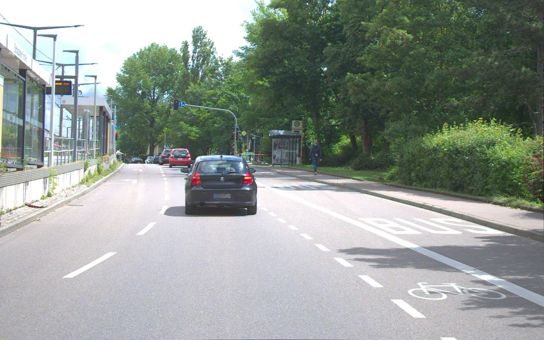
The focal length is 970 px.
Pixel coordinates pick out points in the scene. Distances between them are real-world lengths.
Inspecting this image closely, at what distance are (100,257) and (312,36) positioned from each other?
57106 millimetres

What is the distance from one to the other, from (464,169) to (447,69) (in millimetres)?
12251

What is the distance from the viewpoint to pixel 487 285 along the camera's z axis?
11344 millimetres

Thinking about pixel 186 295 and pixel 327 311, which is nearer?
pixel 327 311

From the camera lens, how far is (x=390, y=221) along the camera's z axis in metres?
21.6

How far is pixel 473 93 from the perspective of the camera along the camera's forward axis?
38.7 metres

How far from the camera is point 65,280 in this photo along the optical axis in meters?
11.5

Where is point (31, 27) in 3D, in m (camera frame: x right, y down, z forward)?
(-16.62, -9.61, 67.49)

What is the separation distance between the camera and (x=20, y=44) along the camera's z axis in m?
20.7

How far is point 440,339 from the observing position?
8019 millimetres

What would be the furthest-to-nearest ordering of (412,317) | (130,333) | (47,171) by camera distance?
1. (47,171)
2. (412,317)
3. (130,333)

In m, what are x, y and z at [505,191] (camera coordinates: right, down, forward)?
(6.57, 0.70, 27.10)

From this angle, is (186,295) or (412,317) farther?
(186,295)

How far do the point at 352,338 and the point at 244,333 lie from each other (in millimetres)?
914

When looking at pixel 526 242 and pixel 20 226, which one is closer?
pixel 526 242

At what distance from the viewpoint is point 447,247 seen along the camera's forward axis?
52.0ft

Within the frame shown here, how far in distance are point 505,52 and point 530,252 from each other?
27.1 meters

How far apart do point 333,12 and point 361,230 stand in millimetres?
54855

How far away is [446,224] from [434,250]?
5302 mm

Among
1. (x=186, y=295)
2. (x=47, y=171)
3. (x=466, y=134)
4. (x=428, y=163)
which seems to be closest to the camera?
(x=186, y=295)

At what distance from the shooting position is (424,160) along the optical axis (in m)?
35.8

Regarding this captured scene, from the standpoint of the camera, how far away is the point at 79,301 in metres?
9.93

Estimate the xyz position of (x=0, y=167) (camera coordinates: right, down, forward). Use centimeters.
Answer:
(-526, 1, 1892)
